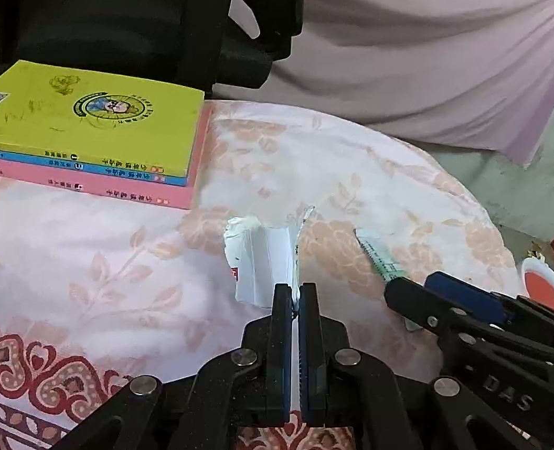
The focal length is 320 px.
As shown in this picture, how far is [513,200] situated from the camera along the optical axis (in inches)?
57.70

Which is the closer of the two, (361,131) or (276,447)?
(276,447)

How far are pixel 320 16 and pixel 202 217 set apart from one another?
0.868m

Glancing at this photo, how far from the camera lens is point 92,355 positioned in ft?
0.333

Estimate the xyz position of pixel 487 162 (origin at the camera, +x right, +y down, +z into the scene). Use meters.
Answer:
(0.986, -0.287, 1.264)

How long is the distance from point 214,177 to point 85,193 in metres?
0.080

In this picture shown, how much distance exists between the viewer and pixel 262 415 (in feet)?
0.227

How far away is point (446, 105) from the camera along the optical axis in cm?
100.2

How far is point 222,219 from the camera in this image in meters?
0.175

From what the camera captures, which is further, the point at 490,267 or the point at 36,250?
the point at 490,267

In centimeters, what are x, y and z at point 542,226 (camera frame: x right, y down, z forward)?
(182.9, 3.6, 167.6)

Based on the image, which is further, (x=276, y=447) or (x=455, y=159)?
(x=455, y=159)

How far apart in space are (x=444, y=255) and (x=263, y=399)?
0.720 ft

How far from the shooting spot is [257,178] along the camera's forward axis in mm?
211

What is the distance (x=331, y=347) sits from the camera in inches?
3.47

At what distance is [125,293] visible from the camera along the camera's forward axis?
0.125m

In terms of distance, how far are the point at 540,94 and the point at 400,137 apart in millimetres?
699

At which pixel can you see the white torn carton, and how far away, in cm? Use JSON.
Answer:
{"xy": [259, 263], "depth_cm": 13.6}
